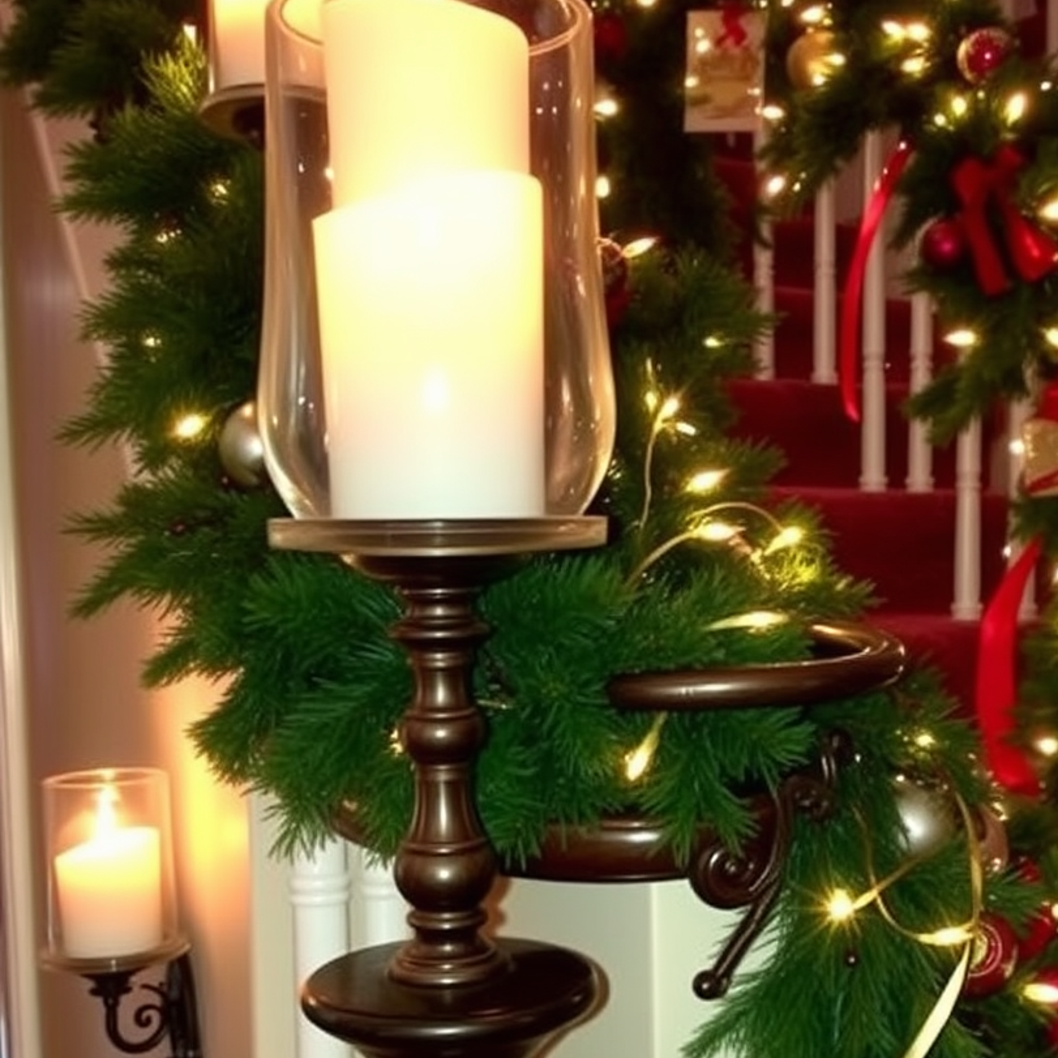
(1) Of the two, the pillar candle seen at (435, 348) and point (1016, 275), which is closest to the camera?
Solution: the pillar candle seen at (435, 348)
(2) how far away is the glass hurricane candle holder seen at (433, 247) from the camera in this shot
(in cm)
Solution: roughly 102.8 cm
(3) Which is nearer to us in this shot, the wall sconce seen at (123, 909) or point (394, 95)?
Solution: point (394, 95)
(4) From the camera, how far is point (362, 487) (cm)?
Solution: roughly 104.3 cm
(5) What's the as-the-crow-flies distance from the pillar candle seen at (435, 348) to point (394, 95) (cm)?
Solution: roughly 11.8 cm
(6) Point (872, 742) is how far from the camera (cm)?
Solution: roughly 134.5 cm
